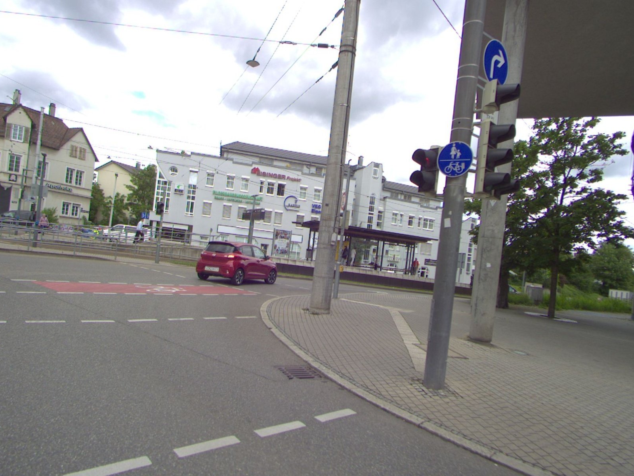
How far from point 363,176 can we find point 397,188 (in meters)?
7.62

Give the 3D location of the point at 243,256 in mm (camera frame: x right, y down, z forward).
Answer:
(-2632, 642, 13852)

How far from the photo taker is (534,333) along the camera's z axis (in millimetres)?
11220

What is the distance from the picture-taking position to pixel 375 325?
839 centimetres

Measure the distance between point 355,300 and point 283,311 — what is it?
4817 mm

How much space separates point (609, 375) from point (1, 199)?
166 feet

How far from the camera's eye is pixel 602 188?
15.9m

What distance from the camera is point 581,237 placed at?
19.9m

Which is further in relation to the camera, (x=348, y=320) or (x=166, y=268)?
(x=166, y=268)

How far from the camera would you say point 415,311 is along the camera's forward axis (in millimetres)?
12205

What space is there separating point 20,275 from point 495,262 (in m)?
10.8

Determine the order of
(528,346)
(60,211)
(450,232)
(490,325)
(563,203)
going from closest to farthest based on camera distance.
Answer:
(490,325) → (528,346) → (563,203) → (60,211) → (450,232)

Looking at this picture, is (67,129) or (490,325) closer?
(490,325)

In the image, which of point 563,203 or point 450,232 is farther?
point 450,232

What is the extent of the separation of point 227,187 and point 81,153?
1891 cm

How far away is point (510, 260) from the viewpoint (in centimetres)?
1828

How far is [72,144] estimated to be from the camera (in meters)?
45.3

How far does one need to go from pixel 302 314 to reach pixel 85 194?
48.2m

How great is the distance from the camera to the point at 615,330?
16.3m

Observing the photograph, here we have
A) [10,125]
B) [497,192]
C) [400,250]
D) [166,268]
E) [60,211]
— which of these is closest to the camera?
[497,192]

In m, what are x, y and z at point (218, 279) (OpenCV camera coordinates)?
(-3.79, 1.54, 14.86)

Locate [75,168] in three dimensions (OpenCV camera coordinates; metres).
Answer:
(-29.09, -8.06, 45.90)

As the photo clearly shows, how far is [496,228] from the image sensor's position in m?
7.46
